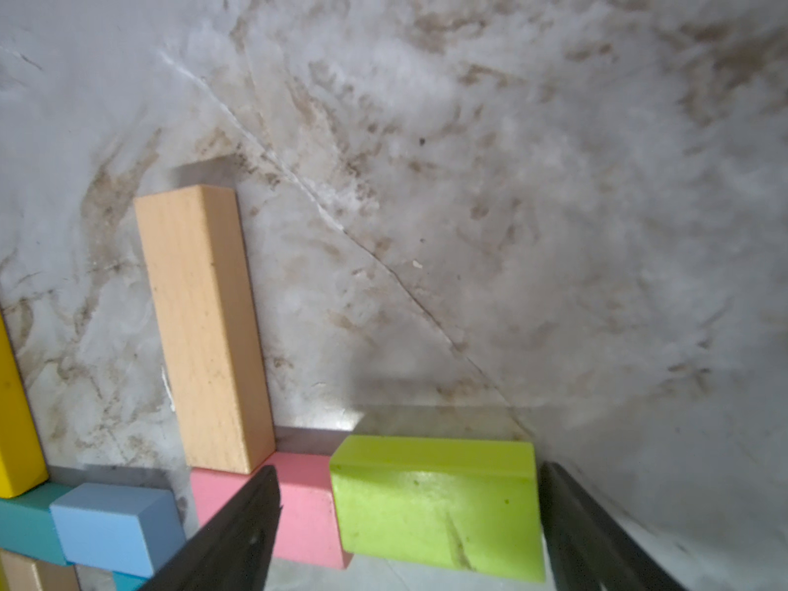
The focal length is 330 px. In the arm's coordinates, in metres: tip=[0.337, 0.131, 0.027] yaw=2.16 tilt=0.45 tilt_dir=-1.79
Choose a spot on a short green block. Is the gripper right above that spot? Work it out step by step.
Short green block: pixel (435, 507)
Going straight down, the gripper lands at: (413, 483)
Error right in the picture ~ 0.007 m
Error up in the picture ~ -0.004 m
Picture right, in the arm's axes = (cos(yaw), sin(yaw)) = (cos(2.16), sin(2.16)) = (-0.556, 0.831)
Picture up, in the arm's axes = (-sin(yaw), cos(yaw)) = (-0.831, -0.556)
Move = error right * picture right + error up * picture up = 0.007 * (-0.556, 0.831) + (-0.004) * (-0.831, -0.556) = (-0.001, 0.008) m
Goal = tip + move = (0.337, 0.131) + (-0.001, 0.008) = (0.336, 0.139) m
Length of the move = sqrt((-0.001)**2 + 0.008**2) = 0.008 m
Lined up (within 0.02 m)? 0.008 < 0.02, so yes
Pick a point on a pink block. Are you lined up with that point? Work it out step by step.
Pink block: pixel (303, 510)
Going straight down, the gripper lands at: (413, 483)
Error right in the picture ~ -0.037 m
Error up in the picture ~ -0.017 m
Picture right, in the arm's axes = (cos(yaw), sin(yaw)) = (cos(2.16), sin(2.16)) = (-0.556, 0.831)
Picture up, in the arm's axes = (-sin(yaw), cos(yaw)) = (-0.831, -0.556)
Move = error right * picture right + error up * picture up = -0.037 * (-0.556, 0.831) + (-0.017) * (-0.831, -0.556) = (0.035, -0.021) m
Goal = tip + move = (0.337, 0.131) + (0.035, -0.021) = (0.372, 0.110) m
Length of the move = sqrt(0.035**2 + (-0.021)**2) = 0.041 m
Lined up (within 0.02 m)? 0.041 >= 0.02, so no
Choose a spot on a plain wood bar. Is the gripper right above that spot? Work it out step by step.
Plain wood bar: pixel (201, 328)
Going straight down, the gripper lands at: (413, 483)
Error right in the picture ~ -0.072 m
Error up in the picture ~ 0.037 m
Picture right, in the arm's axes = (cos(yaw), sin(yaw)) = (cos(2.16), sin(2.16)) = (-0.556, 0.831)
Picture up, in the arm's axes = (-sin(yaw), cos(yaw)) = (-0.831, -0.556)
Move = error right * picture right + error up * picture up = -0.072 * (-0.556, 0.831) + 0.037 * (-0.831, -0.556) = (0.009, -0.080) m
Goal = tip + move = (0.337, 0.131) + (0.009, -0.080) = (0.346, 0.051) m
Length of the move = sqrt(0.009**2 + (-0.080)**2) = 0.081 m
Lined up (within 0.02 m)? 0.081 >= 0.02, so no
